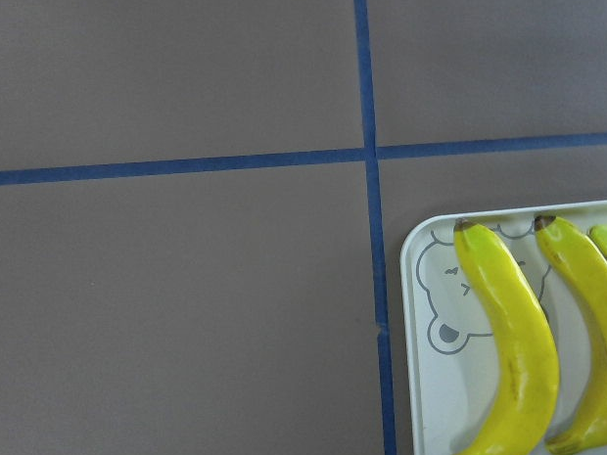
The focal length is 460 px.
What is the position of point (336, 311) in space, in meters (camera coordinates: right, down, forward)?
(0.025, 0.065, 0.351)

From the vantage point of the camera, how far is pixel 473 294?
0.363m

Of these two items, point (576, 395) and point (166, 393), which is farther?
point (576, 395)

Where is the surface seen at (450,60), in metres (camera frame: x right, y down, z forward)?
(0.114, -0.130, 0.352)

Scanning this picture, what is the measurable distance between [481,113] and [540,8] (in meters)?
0.097

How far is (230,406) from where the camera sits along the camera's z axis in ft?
1.132

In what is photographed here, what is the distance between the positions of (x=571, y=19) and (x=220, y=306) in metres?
0.358

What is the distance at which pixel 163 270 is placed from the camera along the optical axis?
13.24 inches

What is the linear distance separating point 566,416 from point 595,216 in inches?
6.63

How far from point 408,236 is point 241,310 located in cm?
13.8

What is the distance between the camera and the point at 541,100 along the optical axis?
362 mm

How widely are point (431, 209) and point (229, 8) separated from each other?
214 millimetres

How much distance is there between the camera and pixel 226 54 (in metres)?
0.335

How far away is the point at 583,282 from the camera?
0.342 metres

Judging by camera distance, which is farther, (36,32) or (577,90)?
(577,90)

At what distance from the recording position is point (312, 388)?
0.351m

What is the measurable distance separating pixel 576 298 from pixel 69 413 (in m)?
0.407

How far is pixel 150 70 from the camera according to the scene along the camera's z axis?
0.330 m

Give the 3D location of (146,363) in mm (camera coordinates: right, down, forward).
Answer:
(-116, 101, 337)

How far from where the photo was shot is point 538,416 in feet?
1.110

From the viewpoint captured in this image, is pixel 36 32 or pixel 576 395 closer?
pixel 36 32
